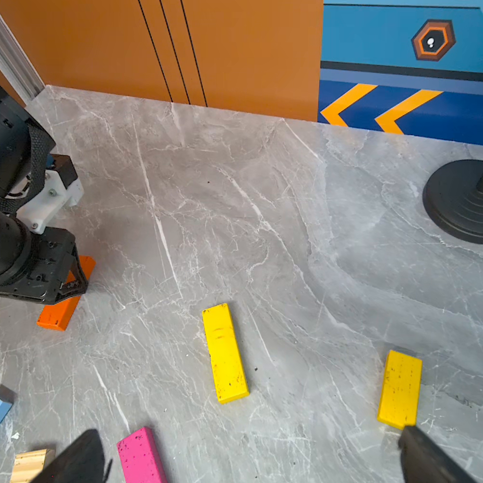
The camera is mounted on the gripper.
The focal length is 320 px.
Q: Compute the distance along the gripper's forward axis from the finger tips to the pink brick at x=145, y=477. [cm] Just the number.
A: 10.7
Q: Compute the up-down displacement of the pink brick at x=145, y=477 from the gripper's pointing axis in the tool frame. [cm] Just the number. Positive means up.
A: -19.0
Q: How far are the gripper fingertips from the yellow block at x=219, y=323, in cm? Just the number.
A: 24.8
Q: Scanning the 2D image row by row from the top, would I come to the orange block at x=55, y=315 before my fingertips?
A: yes
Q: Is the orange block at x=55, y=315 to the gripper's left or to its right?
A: left
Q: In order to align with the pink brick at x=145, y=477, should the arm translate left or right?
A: left
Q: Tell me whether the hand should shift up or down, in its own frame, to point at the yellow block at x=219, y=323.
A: down
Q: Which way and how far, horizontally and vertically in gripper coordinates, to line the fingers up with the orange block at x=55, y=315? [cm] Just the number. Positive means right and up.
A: [-22.8, -12.9]
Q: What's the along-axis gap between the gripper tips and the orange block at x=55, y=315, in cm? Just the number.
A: 24.1
